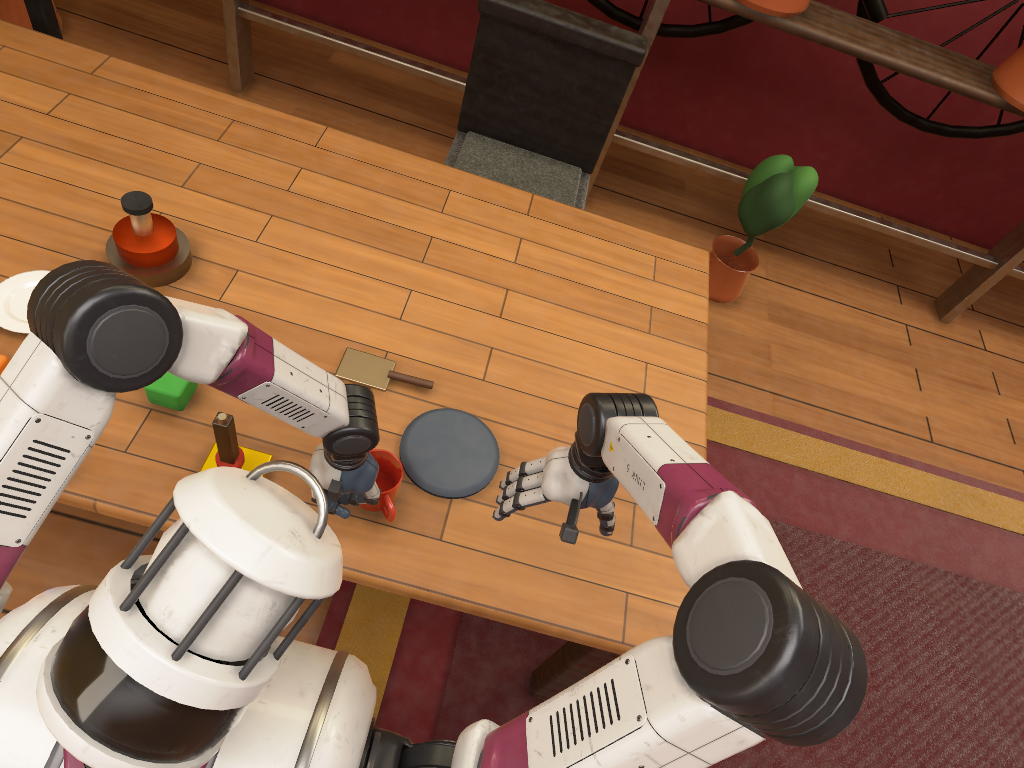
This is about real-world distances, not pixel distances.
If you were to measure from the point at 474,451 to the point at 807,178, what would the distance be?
5.901ft

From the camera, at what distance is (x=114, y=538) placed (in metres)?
1.81

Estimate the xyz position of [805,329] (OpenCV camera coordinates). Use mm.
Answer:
(1262, -234, 2947)

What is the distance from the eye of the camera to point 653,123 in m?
3.46

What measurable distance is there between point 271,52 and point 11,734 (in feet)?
10.76

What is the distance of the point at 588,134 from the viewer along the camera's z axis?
2.30m

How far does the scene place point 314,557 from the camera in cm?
41.9

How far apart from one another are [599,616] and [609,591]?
0.05 metres

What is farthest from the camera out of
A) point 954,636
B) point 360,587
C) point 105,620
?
point 954,636

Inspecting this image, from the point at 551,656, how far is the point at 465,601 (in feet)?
2.09

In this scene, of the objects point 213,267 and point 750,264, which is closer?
point 213,267

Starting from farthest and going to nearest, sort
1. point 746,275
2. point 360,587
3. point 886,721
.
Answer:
1. point 746,275
2. point 886,721
3. point 360,587

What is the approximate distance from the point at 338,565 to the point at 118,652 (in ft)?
0.42

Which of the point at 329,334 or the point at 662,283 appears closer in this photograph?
the point at 329,334

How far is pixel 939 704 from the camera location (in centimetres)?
205.8

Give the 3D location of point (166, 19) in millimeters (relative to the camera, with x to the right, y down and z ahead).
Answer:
(-1560, -1646, 3095)

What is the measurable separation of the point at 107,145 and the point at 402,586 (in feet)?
3.92

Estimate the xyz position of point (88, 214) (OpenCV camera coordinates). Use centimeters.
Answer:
(-87.0, -34.8, 140.9)

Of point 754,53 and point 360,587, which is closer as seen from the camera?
point 360,587

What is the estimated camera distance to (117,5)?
120.76 inches

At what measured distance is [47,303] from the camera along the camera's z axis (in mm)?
565

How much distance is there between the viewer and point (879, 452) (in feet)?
8.54

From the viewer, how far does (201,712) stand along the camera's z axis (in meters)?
0.40
